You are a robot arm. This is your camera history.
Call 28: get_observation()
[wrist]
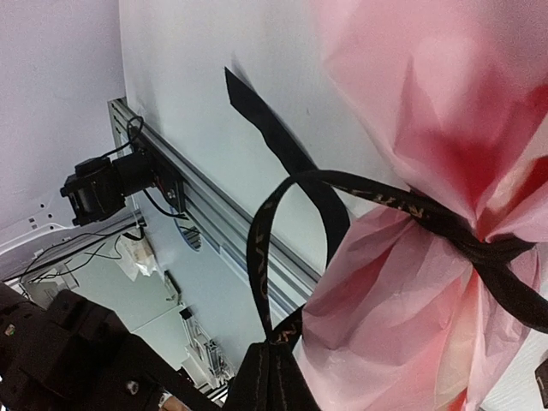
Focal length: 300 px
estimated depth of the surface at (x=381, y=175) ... 6.7 inches
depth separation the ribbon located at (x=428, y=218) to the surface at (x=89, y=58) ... 12.6 inches
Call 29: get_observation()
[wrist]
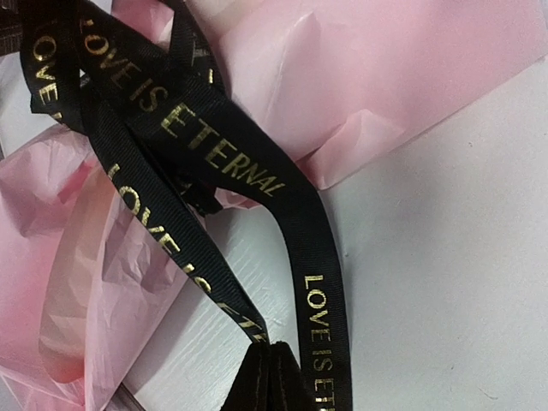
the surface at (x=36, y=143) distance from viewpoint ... 3.6 inches
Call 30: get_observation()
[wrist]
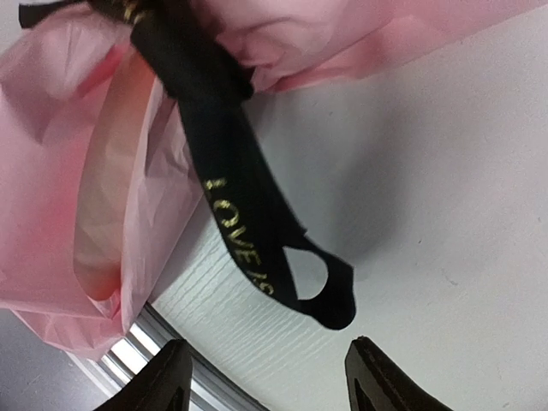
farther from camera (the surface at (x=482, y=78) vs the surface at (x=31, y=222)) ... the surface at (x=482, y=78)
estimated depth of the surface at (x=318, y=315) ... 6.0 inches
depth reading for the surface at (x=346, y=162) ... 5.7 inches
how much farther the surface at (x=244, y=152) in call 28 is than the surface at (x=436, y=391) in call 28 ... 6.7 inches
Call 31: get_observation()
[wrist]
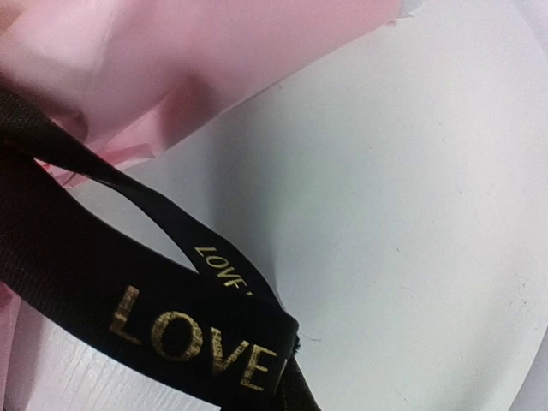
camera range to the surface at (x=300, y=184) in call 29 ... 4.4 inches
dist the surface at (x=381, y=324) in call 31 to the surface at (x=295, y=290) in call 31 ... 2.6 inches
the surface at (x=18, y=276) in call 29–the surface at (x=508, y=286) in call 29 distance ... 9.0 inches
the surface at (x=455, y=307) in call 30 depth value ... 5.8 inches
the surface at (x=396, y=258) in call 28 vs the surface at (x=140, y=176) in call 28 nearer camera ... the surface at (x=396, y=258) in call 28
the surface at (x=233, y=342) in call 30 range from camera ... 6.7 inches
